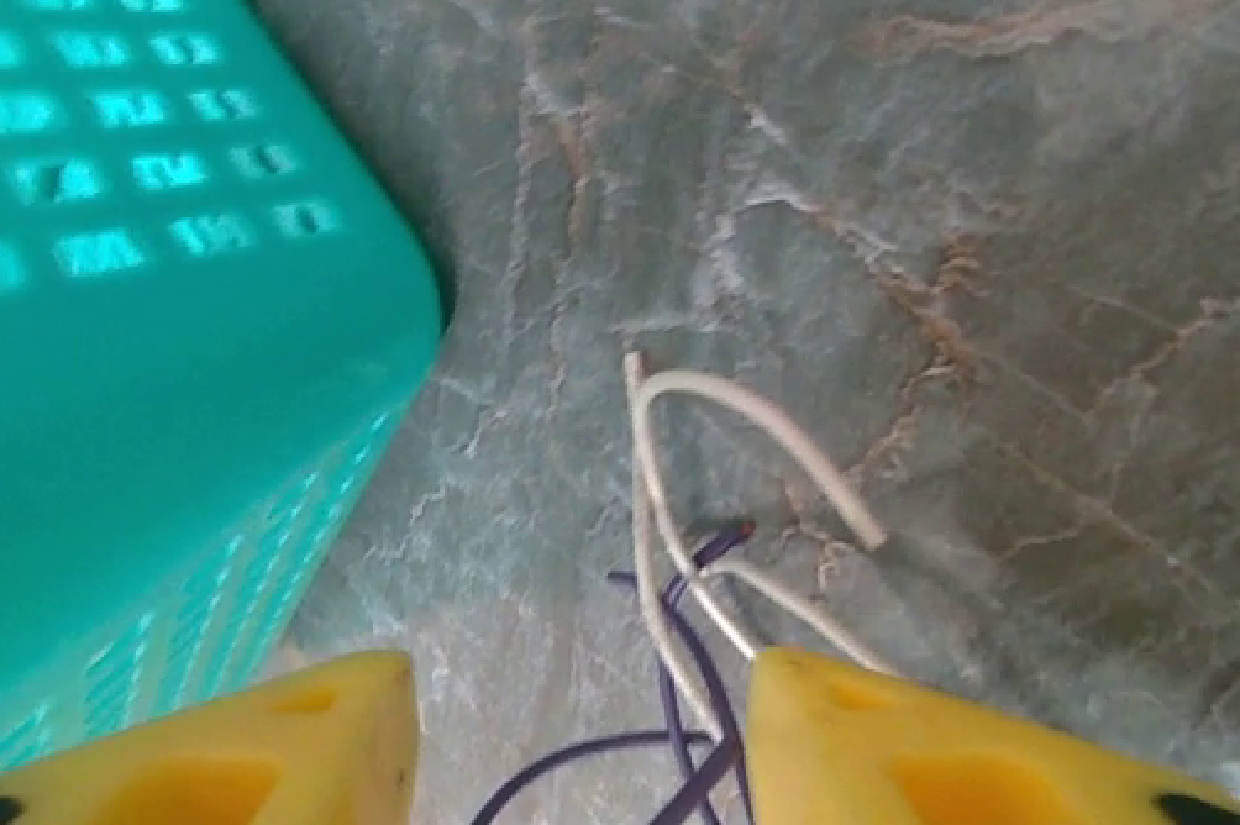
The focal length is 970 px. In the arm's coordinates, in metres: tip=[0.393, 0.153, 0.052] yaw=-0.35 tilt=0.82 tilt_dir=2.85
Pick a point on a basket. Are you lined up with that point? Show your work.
Basket: pixel (25, 238)
Going straight down, the gripper lands at: (785, 538)
Offset right in the picture ≈ -0.059 m
Offset up in the picture ≈ 0.036 m
Picture right, in the arm's axes = (cos(yaw), sin(yaw)) = (cos(-0.35), sin(-0.35)) = (0.939, -0.343)
Picture up, in the arm's axes = (-sin(yaw), cos(yaw)) = (0.343, 0.939)
Move = offset right × picture right + offset up × picture up = -0.059 × (0.939, -0.343) + 0.036 × (0.343, 0.939) = (-0.043, 0.054) m
New position = tip + move = (0.393, 0.153) + (-0.043, 0.054) = (0.350, 0.207) m
Length of the move = √((-0.043)² + 0.054²) = 0.069 m
Lined up (within 0.02 m)? 0.069 ≥ 0.02, so no
